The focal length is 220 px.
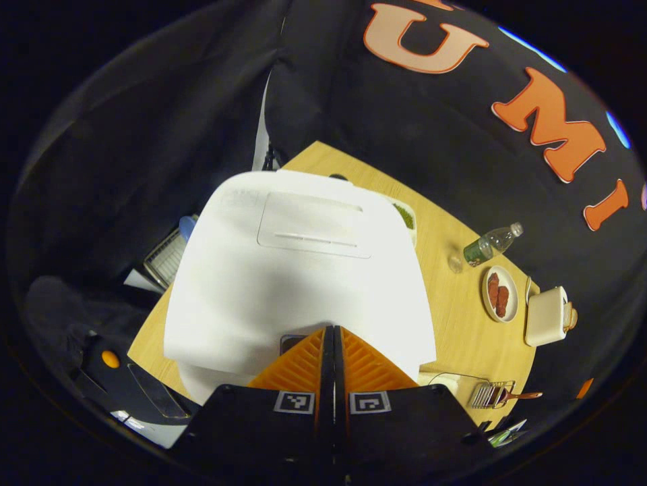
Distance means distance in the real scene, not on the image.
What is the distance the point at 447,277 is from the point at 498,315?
0.799 feet

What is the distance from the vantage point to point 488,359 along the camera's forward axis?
39.2 cm

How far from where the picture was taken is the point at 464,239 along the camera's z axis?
594 mm

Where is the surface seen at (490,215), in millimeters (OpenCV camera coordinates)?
(563, -107, 562)

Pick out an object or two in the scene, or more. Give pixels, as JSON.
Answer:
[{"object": "rice cooker", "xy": [297, 269]}]

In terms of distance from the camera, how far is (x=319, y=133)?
2.467ft

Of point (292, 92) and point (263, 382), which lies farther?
point (292, 92)

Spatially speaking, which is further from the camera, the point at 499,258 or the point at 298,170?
the point at 499,258

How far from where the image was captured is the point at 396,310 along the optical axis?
181 mm

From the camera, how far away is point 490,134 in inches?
15.19

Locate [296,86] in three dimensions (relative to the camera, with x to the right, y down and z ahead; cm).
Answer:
(-11.1, -68.2, 61.4)

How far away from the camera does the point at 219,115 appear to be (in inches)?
22.53

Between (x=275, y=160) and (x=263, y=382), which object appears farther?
(x=275, y=160)

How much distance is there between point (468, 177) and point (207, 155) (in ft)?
3.072

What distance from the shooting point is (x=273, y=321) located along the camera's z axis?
6.00 inches

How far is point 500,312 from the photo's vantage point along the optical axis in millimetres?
446

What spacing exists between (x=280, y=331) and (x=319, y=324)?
0.031m

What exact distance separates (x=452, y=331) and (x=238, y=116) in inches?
41.69
